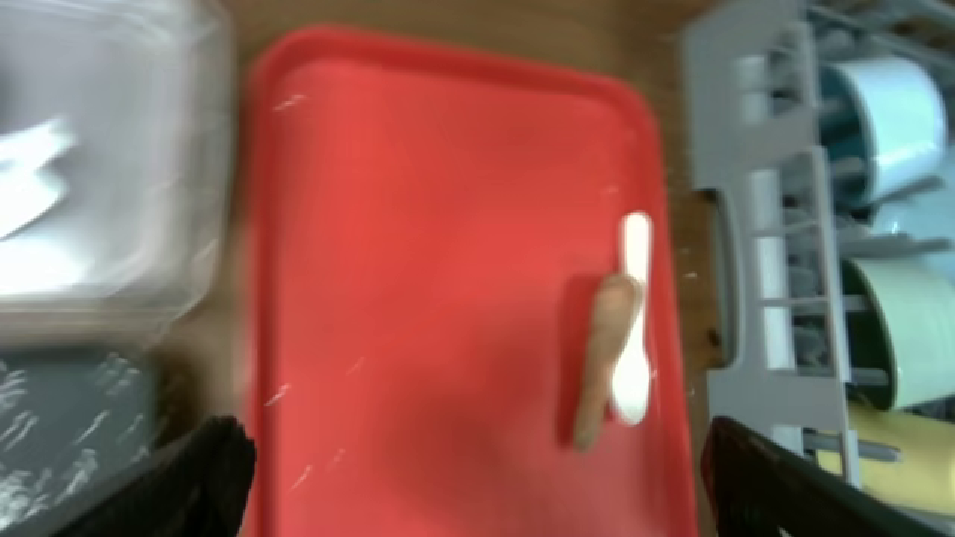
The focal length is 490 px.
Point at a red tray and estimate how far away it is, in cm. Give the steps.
Pixel: (455, 164)
Edge pixels: (252, 282), (672, 282)
Size in the image = 672 − 252 = 420 px
Physical size ≈ 29.5 cm
Distance = focal length × physical size ÷ size in the image = 490 × 29.5 ÷ 420 = 34.4 cm
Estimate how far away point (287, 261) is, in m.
0.287
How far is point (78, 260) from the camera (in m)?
0.248
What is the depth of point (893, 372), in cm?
32.0
